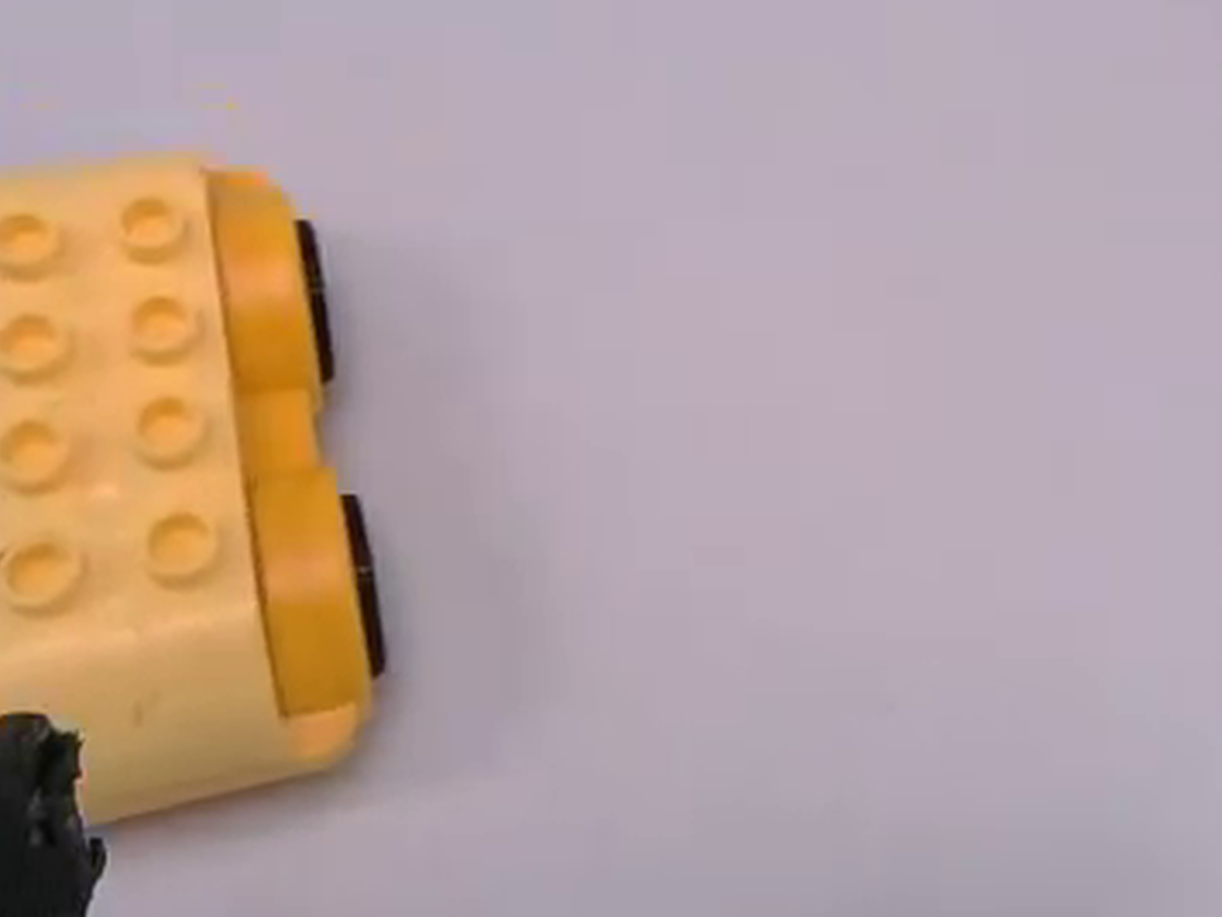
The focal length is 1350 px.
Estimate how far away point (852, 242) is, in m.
0.259
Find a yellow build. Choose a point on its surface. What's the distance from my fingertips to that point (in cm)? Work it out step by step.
Where the fingertips would meet: at (735, 784), depth ≈ 9.5 cm
Yellow build: at (139, 568), depth ≈ 16.3 cm
Ahead = object depth − fingertip depth = 16.3 − 9.5 = 6.8 cm
Right of the fingertips ≈ -7.2 cm
Down from the fingertips ≈ -0.1 cm
Straight-line distance = √(ahead² + right² + down²) = √(6.8² + (-7.2)² + (-0.1)²) = 9.9 cm
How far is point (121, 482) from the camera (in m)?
0.167
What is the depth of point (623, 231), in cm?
25.0
